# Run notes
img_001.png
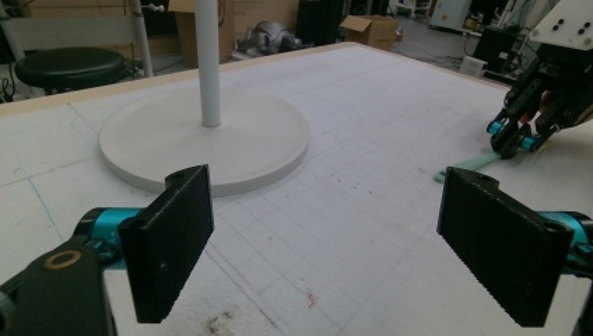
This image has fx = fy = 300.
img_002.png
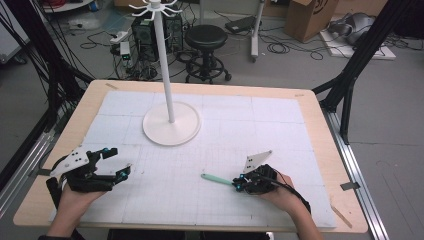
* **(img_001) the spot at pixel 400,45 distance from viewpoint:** 332.7 cm
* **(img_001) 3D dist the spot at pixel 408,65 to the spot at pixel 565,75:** 35.7 cm
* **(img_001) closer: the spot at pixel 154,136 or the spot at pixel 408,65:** The spot at pixel 154,136
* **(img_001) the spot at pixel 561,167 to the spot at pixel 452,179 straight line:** 35.8 cm
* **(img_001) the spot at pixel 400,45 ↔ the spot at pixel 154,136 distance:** 354.4 cm
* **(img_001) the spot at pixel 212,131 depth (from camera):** 31.5 cm
